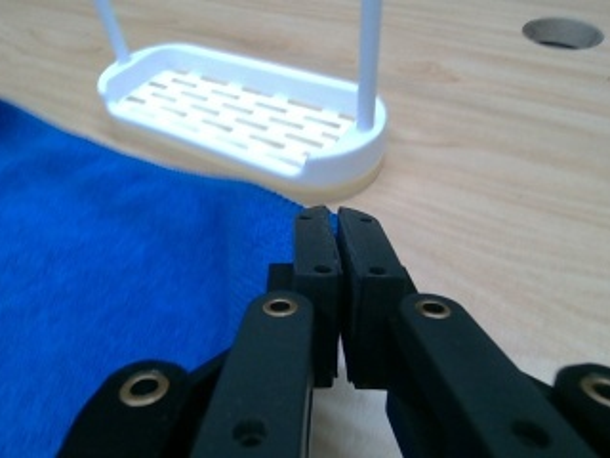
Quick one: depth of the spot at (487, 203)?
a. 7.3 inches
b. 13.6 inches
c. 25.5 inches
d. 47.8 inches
a
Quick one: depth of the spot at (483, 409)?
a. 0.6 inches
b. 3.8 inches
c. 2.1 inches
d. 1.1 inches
c
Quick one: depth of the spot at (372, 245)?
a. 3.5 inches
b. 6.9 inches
a
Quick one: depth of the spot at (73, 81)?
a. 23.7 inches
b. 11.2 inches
b
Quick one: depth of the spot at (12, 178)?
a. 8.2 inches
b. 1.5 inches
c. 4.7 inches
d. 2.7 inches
a
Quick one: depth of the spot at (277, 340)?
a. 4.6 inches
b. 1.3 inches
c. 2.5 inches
c
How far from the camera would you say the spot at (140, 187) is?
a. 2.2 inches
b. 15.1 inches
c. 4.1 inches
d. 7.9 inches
d
